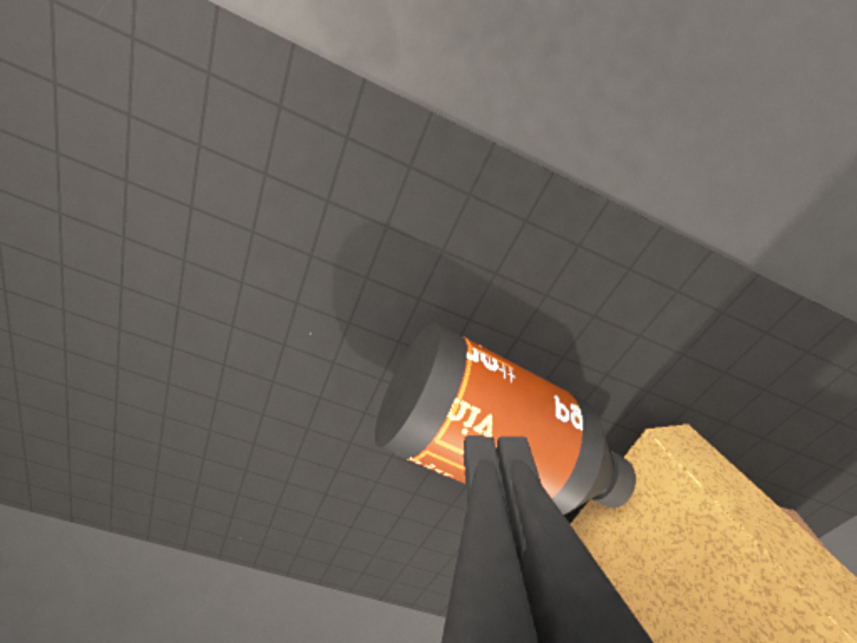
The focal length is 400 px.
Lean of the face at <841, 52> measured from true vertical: 90 deg
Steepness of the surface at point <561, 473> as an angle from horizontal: 24 deg
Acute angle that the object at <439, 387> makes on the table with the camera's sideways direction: 30 deg
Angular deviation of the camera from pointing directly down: 30 deg
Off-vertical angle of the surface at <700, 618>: 23 deg
